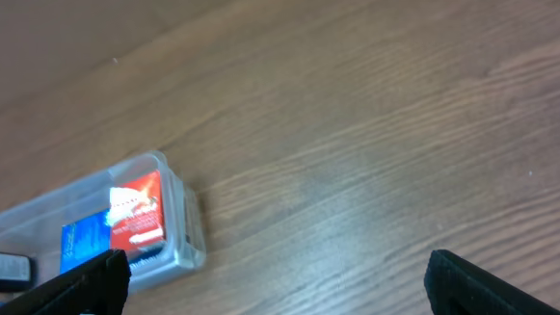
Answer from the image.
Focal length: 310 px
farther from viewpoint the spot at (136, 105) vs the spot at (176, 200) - The spot at (136, 105).
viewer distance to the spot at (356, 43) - 19.2 inches.
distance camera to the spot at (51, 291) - 2.6 inches.
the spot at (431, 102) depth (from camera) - 16.3 inches.
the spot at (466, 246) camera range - 13.1 inches.
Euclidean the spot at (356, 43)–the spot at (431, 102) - 6.0 inches.
